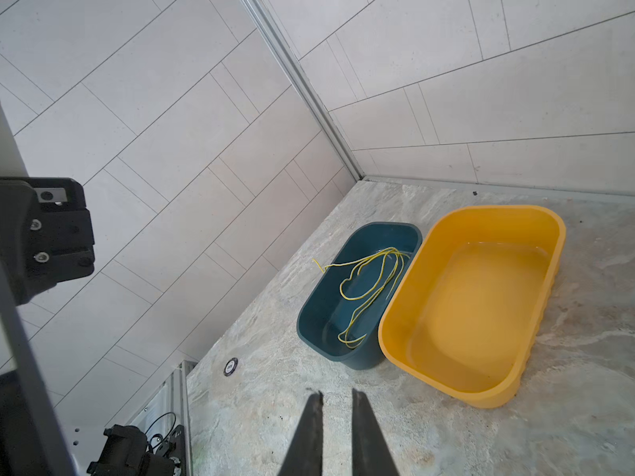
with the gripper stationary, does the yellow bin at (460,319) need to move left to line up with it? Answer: Yes
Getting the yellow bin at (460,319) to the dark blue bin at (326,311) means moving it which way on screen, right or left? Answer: left
